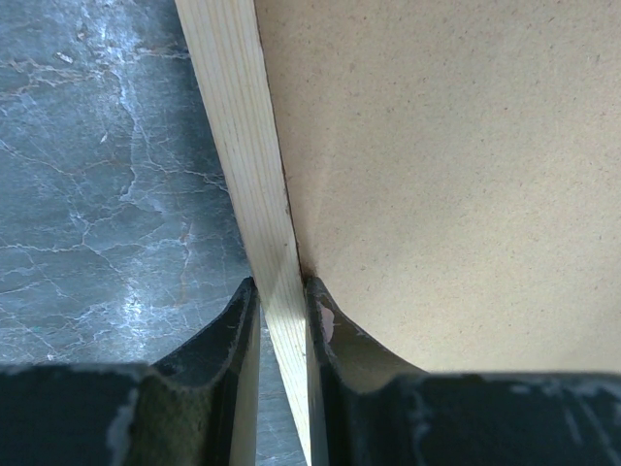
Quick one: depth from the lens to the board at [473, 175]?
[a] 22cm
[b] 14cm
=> [b] 14cm
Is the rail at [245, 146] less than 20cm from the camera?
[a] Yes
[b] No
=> [a] Yes
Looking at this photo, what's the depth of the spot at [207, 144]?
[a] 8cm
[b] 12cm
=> [b] 12cm
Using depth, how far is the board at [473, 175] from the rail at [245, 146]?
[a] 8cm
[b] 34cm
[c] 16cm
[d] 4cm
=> [a] 8cm
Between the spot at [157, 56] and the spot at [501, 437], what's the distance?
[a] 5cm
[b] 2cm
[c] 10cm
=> [c] 10cm
